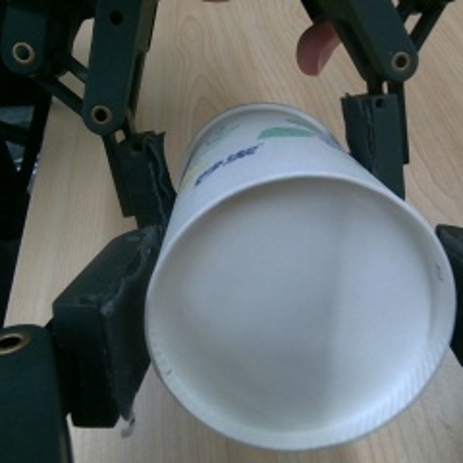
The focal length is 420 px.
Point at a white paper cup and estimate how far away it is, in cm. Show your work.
Pixel: (299, 317)
Edge pixels: (181, 400), (381, 184)
Size in the image = sqrt((381 - 181)^2 + (400 - 184)^2) = 294 px
True size: about 5.1 cm
Distance = focal length * true size / size in the image = 420 * 5.1 / 294 = 7.3 cm
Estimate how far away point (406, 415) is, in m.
0.174
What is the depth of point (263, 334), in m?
0.075
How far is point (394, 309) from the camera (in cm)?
7.5
